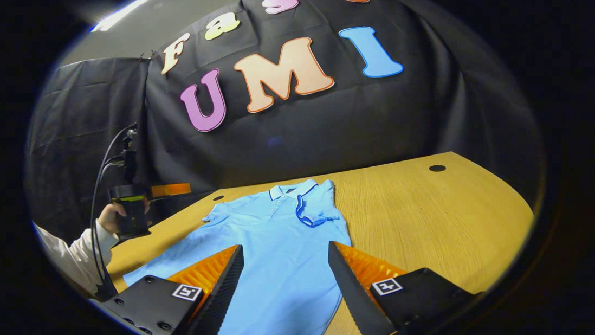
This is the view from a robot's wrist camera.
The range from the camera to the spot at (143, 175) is 70.8 cm.
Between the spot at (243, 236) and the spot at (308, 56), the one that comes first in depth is the spot at (243, 236).
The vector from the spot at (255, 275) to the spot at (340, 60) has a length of 74.0 cm.
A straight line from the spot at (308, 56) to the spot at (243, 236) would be 70.2 cm long.
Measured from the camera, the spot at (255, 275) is 21.1 cm away.
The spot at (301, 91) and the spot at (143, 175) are 98.5 cm apart.
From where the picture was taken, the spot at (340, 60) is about 51.5 cm away.
